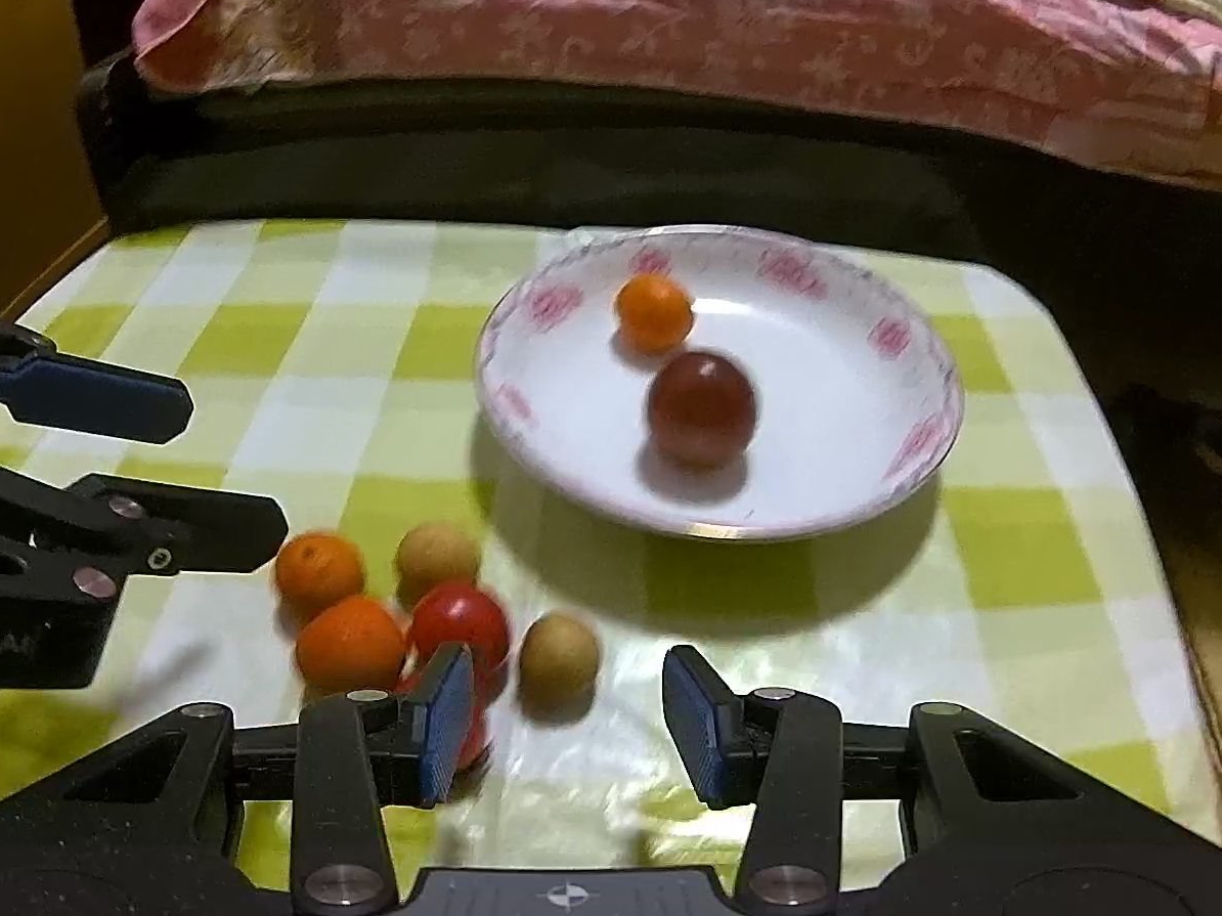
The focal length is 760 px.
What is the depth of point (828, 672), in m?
0.215
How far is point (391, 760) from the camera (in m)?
0.094
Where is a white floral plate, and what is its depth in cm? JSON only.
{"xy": [854, 378], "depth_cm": 29.2}
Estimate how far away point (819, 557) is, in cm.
24.4
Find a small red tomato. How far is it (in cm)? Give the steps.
Position in the image: (455, 613)
Edges: (412, 617), (508, 636)
Span in pixels = sqrt((508 - 412)^2 + (636 - 617)^2) = 98 px
True span: about 2.8 cm
Depth = focal length * true span / span in pixels = 760 * 2.8 / 98 = 21.7 cm
